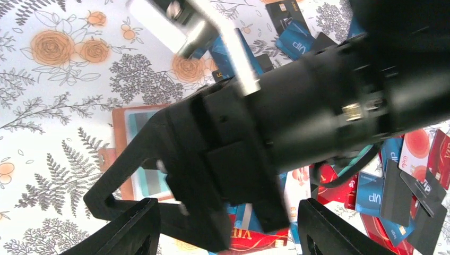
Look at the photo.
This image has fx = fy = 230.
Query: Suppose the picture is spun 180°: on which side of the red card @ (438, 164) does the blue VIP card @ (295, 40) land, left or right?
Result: right
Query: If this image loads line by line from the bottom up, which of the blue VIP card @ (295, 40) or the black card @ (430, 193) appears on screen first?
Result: the black card
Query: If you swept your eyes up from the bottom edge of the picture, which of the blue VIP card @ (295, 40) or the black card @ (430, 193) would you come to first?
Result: the black card
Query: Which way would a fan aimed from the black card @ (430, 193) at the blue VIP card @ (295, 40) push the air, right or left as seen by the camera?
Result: left
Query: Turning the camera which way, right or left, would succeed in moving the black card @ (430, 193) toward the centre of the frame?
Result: right
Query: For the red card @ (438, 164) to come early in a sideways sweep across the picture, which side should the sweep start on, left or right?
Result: right
